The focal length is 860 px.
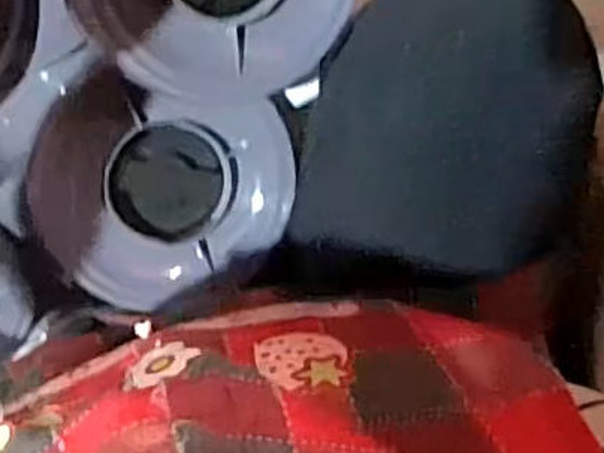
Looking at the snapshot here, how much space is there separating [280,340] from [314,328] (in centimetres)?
1.5

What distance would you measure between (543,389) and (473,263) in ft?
0.371

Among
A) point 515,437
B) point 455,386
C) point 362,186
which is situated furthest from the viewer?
point 362,186

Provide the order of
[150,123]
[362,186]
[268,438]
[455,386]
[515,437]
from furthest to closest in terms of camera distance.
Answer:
1. [150,123]
2. [362,186]
3. [455,386]
4. [515,437]
5. [268,438]

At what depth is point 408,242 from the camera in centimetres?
40.6

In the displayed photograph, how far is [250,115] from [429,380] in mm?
236

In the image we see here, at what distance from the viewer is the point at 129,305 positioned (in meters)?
0.494

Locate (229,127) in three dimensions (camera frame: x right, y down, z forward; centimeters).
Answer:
(-4.2, -5.7, 49.5)

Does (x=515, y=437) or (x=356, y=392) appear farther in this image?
(x=356, y=392)

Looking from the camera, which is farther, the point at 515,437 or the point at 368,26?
the point at 368,26

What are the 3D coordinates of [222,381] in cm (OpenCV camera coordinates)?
(-2.5, 4.8, 26.1)

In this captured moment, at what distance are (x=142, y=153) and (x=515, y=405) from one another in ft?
0.955

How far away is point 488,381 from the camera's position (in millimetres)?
296

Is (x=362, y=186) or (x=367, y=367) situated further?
(x=362, y=186)

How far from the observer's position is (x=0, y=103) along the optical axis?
1.712 feet

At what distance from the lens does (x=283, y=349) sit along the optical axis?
31.6 centimetres

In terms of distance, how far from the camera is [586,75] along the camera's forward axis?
391mm

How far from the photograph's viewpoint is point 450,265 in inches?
15.79

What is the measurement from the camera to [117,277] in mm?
490

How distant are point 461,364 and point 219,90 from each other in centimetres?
23.4

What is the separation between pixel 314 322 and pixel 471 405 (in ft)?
0.236

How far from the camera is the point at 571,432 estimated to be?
0.267m

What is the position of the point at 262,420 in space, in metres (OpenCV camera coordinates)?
(-0.011, 0.056, 0.247)
